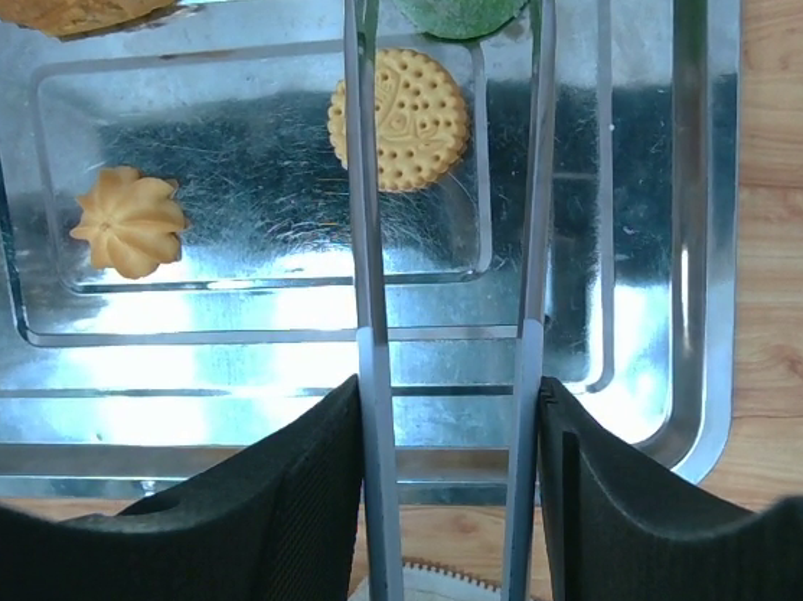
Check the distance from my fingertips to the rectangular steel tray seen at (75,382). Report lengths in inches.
7.8
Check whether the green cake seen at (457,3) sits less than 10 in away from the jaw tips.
Yep
